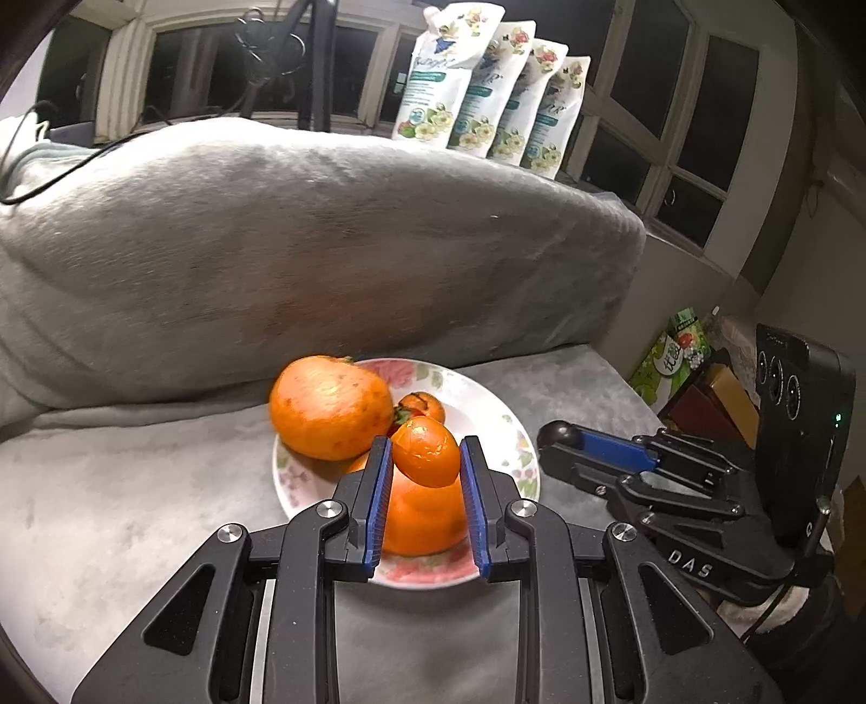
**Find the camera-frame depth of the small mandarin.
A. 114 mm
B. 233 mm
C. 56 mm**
A.

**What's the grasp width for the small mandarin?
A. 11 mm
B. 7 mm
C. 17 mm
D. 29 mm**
D.

